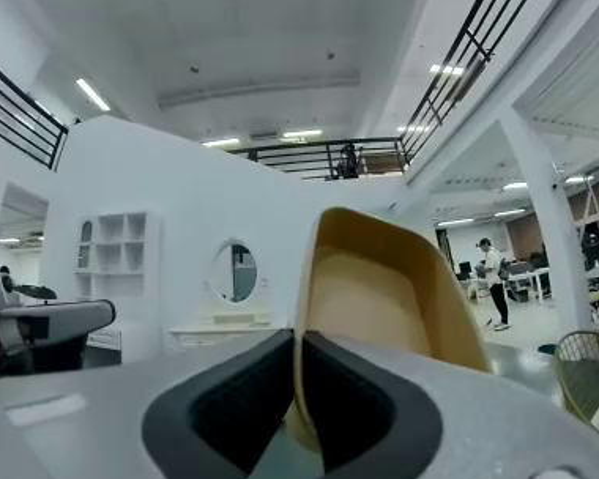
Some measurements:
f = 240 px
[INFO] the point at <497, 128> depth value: 192 centimeters
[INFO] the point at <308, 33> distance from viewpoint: 385 centimeters
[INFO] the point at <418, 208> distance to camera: 497 centimeters
